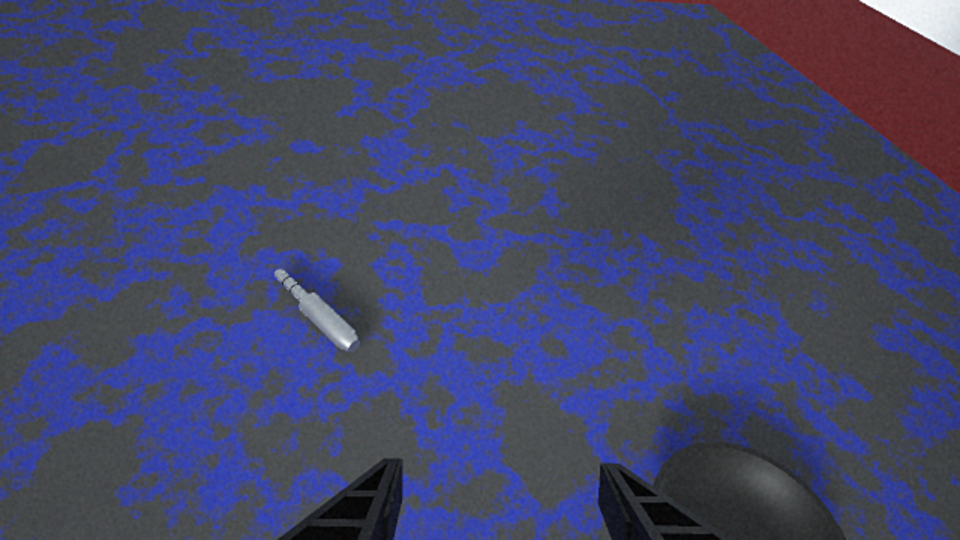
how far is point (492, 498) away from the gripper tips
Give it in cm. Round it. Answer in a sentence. Distance is 10 centimeters.
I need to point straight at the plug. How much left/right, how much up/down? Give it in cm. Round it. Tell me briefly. Approximately 9 centimeters left and 1 centimeter up.
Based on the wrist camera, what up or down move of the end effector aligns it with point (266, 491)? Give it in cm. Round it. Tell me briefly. Should be 5 centimeters down.
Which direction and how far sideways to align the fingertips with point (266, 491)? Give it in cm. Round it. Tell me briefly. Something like 10 centimeters left.
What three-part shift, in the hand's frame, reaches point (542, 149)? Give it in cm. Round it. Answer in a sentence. It needs 5 centimeters right, 11 centimeters up and 33 centimeters forward.
